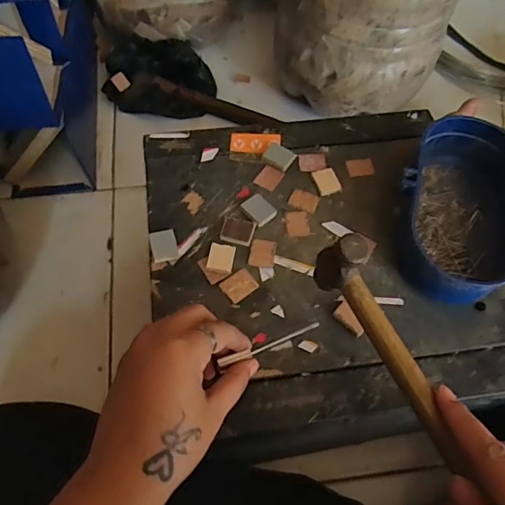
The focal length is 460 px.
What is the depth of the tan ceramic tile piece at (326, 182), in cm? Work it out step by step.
Opposite edges: (321, 169), (333, 194)
True size ≈ 2.4 cm
Apparent size = √((333 - 321)² + (194 - 169)²) = 28 px
Distance = focal length · true size / apparent size = 460 · 2.4 / 28 = 39.4 cm
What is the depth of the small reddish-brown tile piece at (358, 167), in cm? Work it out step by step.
Opposite edges: (347, 169), (373, 166)
True size ≈ 2.4 cm
Apparent size = √((373 - 347)² + (169 - 166)²) = 26 px
Distance = focal length · true size / apparent size = 460 · 2.4 / 26 = 42.5 cm
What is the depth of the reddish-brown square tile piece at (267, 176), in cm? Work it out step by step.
Opposite edges: (275, 168), (262, 188)
True size ≈ 2.1 cm
Apparent size = √((275 - 262)² + (188 - 168)²) = 24 px
Distance = focal length · true size / apparent size = 460 · 2.1 / 24 = 40.2 cm
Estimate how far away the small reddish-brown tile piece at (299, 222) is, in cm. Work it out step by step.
Opposite edges: (297, 211), (297, 237)
True size ≈ 2.2 cm
Apparent size = 237 - 211 = 26 px
Distance = focal length · true size / apparent size = 460 · 2.2 / 26 = 38.9 cm
